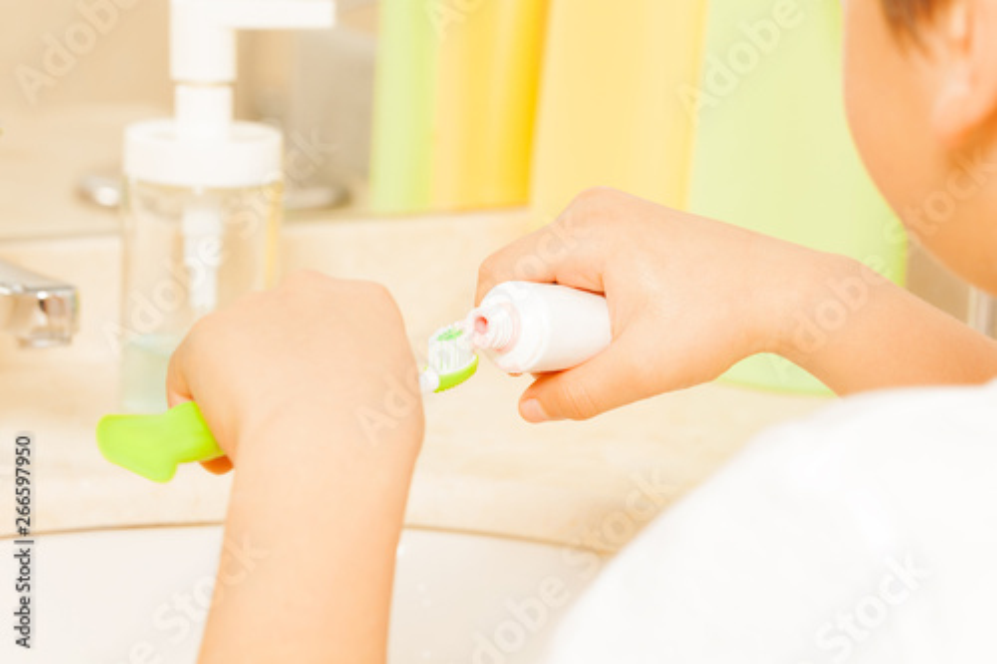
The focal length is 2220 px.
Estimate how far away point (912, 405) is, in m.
0.664
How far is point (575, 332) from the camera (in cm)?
80.3
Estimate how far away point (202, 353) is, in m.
0.761
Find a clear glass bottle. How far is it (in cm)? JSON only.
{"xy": [186, 270], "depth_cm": 99.9}
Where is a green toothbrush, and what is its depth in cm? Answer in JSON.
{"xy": [198, 439], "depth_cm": 75.3}
